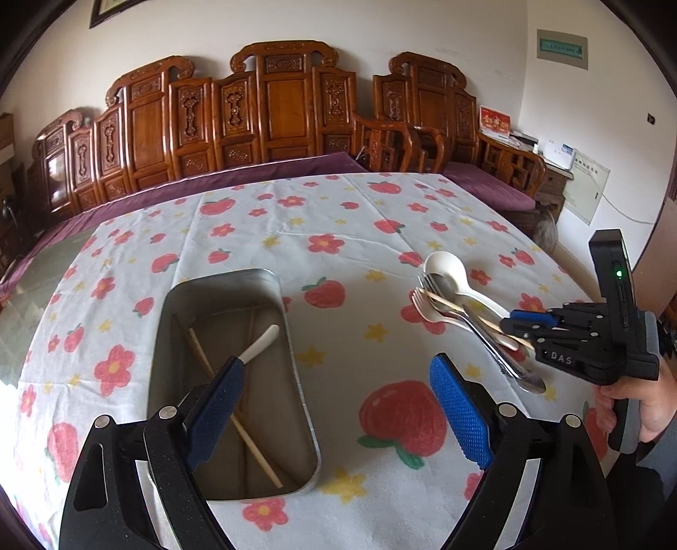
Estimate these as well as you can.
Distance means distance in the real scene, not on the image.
Measure the spot at 282,507 to the spot at 307,139, straight line.

51.4 inches

For this image, determine the depth of the metal tin.

8.5 inches

Where in the image do you see a white-handled utensil, and how far from the camera (in inches)?

262,343, 9.4 inches

How far off is the spot at 414,71 from the spot at 407,110?

10.1 inches

